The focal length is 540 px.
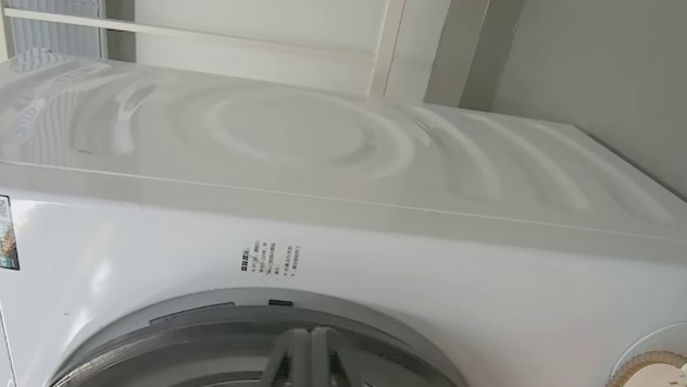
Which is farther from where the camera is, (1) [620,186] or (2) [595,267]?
(1) [620,186]

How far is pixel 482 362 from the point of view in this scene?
1.617ft

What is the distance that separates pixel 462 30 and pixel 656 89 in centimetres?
57.5

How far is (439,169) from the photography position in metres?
0.611

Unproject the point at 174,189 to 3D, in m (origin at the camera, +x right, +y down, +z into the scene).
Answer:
(-0.141, -0.003, 0.439)

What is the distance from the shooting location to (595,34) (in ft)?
3.016

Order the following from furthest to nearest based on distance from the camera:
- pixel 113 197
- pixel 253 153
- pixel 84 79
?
pixel 84 79 → pixel 253 153 → pixel 113 197

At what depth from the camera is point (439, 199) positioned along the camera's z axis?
0.524m

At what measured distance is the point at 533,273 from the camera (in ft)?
1.519

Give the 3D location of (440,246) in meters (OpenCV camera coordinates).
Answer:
(0.078, 0.044, 0.444)

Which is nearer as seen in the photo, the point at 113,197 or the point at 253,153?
the point at 113,197

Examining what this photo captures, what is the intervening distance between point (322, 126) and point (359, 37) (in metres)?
0.715

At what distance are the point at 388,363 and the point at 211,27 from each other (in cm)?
108.2

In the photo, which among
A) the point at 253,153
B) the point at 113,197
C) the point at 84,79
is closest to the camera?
the point at 113,197

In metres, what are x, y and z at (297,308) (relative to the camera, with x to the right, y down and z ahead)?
(-0.038, 0.093, 0.424)

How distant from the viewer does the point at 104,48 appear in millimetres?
1297

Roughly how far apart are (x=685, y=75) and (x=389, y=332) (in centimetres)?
52.4

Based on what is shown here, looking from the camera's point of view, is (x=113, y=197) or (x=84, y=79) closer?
(x=113, y=197)

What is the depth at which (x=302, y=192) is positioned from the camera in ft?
1.579

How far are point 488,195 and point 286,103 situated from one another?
341mm

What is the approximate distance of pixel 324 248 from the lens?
43.4cm

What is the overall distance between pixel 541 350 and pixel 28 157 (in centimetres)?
49.2

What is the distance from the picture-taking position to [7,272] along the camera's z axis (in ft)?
1.351
